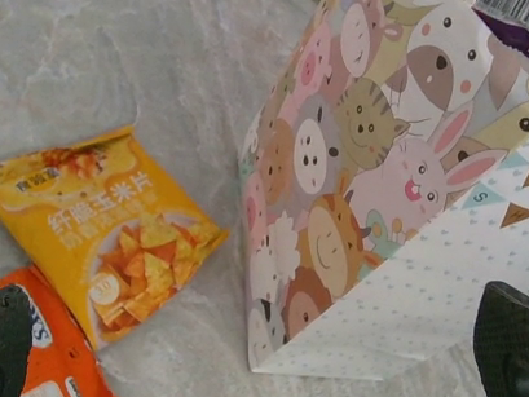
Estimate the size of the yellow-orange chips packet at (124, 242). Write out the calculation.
Actual size ≈ 14.1 cm
Opposite edges: (56, 149), (166, 299)
Apparent size = √((166 - 56)² + (299 - 149)²) = 186 px
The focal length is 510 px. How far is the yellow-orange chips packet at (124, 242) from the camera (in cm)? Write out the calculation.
Depth = focal length · actual size / apparent size = 510 · 14.1 / 186 = 38.7 cm
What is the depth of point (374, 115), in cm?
26.0
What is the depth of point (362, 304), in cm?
27.7
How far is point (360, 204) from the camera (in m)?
0.263
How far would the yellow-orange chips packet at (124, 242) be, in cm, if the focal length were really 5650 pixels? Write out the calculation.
Depth = focal length · actual size / apparent size = 5650 · 14.1 / 186 = 428.3 cm
